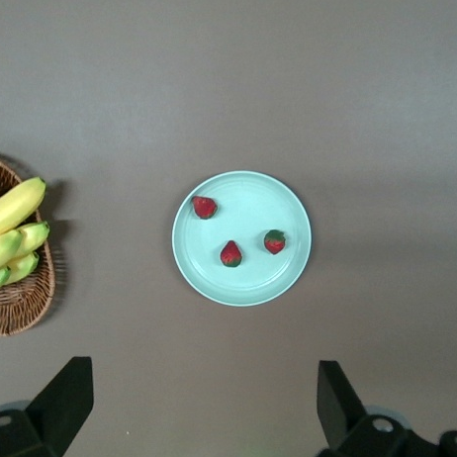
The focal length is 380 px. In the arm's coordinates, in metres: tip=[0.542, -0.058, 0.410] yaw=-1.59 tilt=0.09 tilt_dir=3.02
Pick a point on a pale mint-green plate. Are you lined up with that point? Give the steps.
Pale mint-green plate: pixel (256, 204)
Spot straight below the gripper: (225, 229)
Error right in the image ≈ 0.047 m
Error up in the image ≈ 0.036 m
Image right, in the arm's axes = (cos(yaw), sin(yaw)) = (cos(-1.59), sin(-1.59)) = (-0.019, -1.000)
Image up, in the arm's axes = (-sin(yaw), cos(yaw)) = (1.000, -0.019)
Move = error right × image right + error up × image up = 0.047 × (-0.019, -1.000) + 0.036 × (1.000, -0.019) = (0.035, -0.048) m
New position = tip + move = (0.542, -0.058) + (0.035, -0.048) = (0.577, -0.106) m
Distance to move = √(0.035² + (-0.048)²) = 0.059 m
Lined up (within 0.02 m)? 0.059 ≥ 0.02, so no
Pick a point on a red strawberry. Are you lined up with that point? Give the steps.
Red strawberry: pixel (229, 255)
Spot straight below the gripper: (225, 229)
Error right in the image ≈ 0.007 m
Error up in the image ≈ -0.034 m
Image right, in the arm's axes = (cos(yaw), sin(yaw)) = (cos(-1.59), sin(-1.59)) = (-0.019, -1.000)
Image up, in the arm's axes = (-sin(yaw), cos(yaw)) = (1.000, -0.019)
Move = error right × image right + error up × image up = 0.007 × (-0.019, -1.000) + (-0.034) × (1.000, -0.019) = (-0.034, -0.006) m
New position = tip + move = (0.542, -0.058) + (-0.034, -0.006) = (0.508, -0.064) m
Distance to move = √((-0.034)² + (-0.006)²) = 0.035 m
Lined up (within 0.02 m)? 0.035 ≥ 0.02, so no
